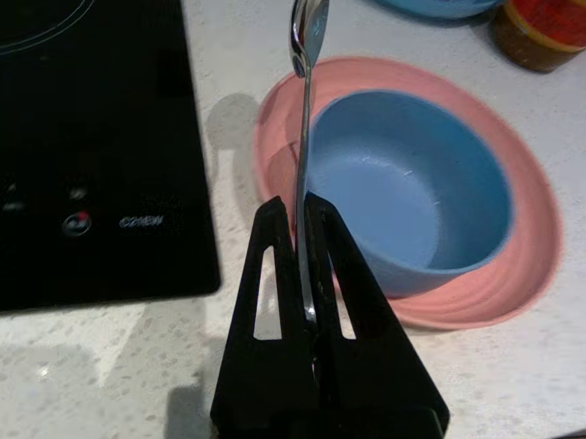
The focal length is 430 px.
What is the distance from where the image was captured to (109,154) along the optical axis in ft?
0.78

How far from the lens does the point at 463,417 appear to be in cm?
20.9

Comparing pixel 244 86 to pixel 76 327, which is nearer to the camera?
pixel 76 327

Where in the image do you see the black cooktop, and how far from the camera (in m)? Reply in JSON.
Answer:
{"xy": [12, 149], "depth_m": 0.224}

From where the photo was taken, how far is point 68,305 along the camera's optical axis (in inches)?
7.44

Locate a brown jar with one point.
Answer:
(554, 25)

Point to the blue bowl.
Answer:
(411, 194)

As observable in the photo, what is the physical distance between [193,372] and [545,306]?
0.20 m

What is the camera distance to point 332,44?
1.158 feet

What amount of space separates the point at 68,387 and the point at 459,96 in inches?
12.13

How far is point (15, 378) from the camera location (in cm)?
17.2

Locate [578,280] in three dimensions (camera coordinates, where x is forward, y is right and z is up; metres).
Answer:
(0.270, 0.175, -0.038)

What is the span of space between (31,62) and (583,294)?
1.223 feet

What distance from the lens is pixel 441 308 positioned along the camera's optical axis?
227 millimetres

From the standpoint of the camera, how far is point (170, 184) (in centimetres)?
23.5

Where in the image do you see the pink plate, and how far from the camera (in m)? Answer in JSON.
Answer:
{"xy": [528, 246], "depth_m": 0.267}

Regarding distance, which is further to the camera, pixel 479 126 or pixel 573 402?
pixel 479 126

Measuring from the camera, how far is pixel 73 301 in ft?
0.62

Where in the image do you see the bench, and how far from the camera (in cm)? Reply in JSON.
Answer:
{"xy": [45, 378], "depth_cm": 17.5}

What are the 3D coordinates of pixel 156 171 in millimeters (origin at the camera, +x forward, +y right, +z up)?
(237, -78, 27)

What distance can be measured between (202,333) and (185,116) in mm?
139

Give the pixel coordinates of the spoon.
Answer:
(304, 115)
